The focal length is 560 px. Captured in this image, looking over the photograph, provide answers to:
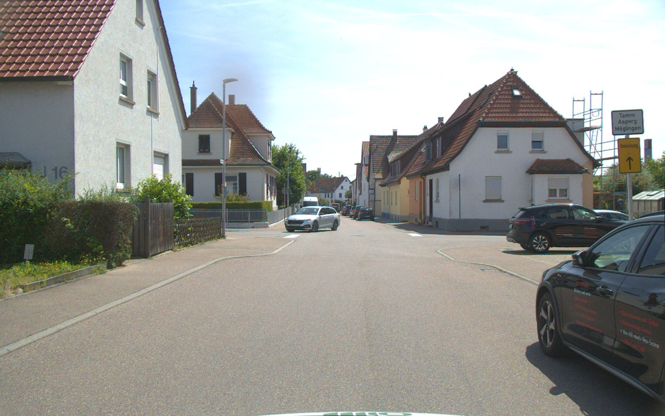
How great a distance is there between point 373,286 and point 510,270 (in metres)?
4.93

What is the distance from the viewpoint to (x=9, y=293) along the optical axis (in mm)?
8744

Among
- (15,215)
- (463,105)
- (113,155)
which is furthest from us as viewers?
(463,105)

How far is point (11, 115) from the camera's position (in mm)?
14490

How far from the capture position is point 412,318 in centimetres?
779

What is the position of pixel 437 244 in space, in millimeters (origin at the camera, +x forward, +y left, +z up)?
(23355, -4156, -1589)

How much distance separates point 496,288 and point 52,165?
448 inches

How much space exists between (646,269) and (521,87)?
32456 millimetres

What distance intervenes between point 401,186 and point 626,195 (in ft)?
67.8

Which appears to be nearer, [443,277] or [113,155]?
[443,277]

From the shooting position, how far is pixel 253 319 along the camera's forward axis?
757 centimetres

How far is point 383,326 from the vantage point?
7.16m

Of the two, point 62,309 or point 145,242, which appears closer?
point 62,309

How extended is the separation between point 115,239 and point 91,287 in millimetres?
2466

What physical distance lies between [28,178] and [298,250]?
8.58 meters

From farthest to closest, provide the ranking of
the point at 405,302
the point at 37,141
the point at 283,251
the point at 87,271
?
the point at 283,251, the point at 37,141, the point at 87,271, the point at 405,302

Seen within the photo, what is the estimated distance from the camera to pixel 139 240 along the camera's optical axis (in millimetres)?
14571

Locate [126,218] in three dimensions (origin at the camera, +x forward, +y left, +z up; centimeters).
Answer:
(1253, 473, -29)

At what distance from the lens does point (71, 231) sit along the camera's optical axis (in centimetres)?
1216

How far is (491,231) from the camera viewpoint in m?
33.1

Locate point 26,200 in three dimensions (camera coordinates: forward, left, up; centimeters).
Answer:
(1200, 668, 9)

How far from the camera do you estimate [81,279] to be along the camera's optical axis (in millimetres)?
10688
